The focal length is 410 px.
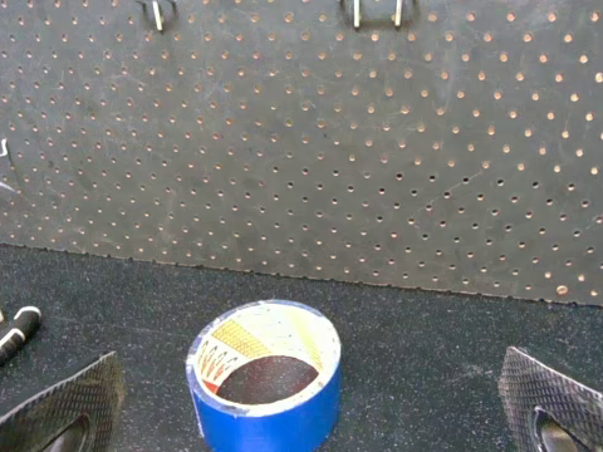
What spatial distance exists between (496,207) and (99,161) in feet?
1.187

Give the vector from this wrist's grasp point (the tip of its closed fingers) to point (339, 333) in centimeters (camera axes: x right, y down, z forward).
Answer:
(2.7, 5.5, 22.7)

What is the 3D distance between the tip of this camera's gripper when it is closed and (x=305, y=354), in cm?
19.6

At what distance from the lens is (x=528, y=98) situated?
290 millimetres

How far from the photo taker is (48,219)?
17.56 inches

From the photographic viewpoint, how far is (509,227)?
13.16 inches

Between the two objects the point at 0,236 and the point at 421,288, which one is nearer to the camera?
the point at 421,288

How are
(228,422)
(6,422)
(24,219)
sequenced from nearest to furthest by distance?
1. (6,422)
2. (228,422)
3. (24,219)

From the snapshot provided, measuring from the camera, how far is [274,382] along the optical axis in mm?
277

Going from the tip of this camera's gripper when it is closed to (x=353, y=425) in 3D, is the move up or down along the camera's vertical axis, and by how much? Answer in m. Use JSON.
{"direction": "down", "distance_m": 0.093}

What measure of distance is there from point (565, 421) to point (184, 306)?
0.327 meters

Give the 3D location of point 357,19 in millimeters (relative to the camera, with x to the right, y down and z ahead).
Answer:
(40, -148, 293)

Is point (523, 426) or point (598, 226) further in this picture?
point (598, 226)

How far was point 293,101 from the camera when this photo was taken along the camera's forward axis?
13.00 inches

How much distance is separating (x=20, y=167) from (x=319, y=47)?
0.329m

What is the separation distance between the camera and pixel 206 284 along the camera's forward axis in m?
0.391

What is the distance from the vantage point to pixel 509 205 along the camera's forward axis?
0.326 m

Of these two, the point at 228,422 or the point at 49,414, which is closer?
the point at 49,414

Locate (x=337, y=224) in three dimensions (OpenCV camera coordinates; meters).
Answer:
(0.032, -0.002, 0.369)

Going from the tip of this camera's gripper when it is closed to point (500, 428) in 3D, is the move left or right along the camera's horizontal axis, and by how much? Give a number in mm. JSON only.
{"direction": "right", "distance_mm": 116}

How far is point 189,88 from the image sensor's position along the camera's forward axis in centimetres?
34.5

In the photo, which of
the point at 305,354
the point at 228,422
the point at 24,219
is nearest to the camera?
the point at 228,422

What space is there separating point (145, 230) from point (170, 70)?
0.162m

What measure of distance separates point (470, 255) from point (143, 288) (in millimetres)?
298

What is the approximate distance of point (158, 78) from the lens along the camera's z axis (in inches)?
13.68

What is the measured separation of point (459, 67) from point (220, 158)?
0.680ft

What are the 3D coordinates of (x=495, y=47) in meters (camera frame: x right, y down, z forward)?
(0.135, -0.125, 0.281)
